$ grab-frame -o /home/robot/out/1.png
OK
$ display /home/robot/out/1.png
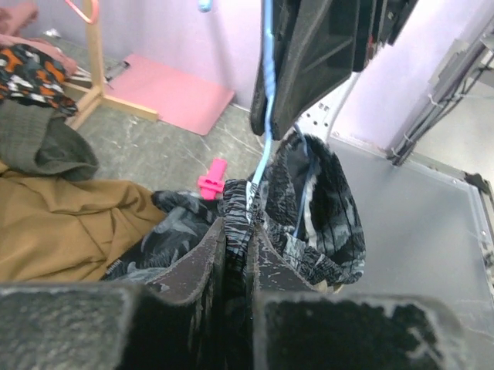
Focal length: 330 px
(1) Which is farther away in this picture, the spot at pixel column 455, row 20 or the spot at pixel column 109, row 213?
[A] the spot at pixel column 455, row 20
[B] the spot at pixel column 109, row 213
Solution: A
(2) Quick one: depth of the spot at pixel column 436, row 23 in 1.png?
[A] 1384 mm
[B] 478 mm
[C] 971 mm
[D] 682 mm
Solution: D
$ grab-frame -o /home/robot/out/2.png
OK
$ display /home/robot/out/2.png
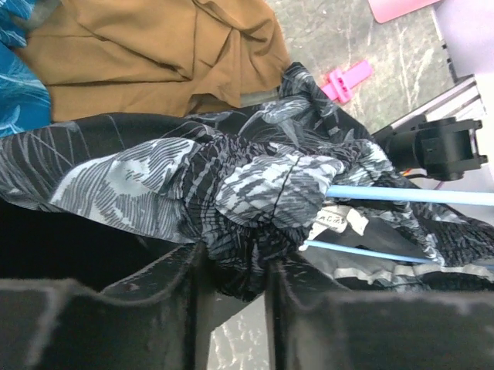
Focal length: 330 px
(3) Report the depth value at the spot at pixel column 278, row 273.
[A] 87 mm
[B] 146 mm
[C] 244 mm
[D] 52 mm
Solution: A
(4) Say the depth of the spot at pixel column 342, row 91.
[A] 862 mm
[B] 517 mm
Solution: B
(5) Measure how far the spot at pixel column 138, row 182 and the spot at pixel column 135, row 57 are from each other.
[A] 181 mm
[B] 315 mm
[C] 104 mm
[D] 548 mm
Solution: B
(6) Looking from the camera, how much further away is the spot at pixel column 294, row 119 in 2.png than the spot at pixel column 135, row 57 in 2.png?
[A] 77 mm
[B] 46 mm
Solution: A
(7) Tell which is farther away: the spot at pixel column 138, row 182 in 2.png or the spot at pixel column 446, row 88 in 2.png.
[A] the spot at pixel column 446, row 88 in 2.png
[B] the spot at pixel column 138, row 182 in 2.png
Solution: A
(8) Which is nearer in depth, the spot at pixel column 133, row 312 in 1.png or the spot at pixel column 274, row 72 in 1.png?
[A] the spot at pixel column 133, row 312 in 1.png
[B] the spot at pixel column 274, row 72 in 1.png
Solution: A
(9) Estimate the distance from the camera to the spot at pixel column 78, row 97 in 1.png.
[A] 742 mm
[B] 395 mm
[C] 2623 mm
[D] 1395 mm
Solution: A
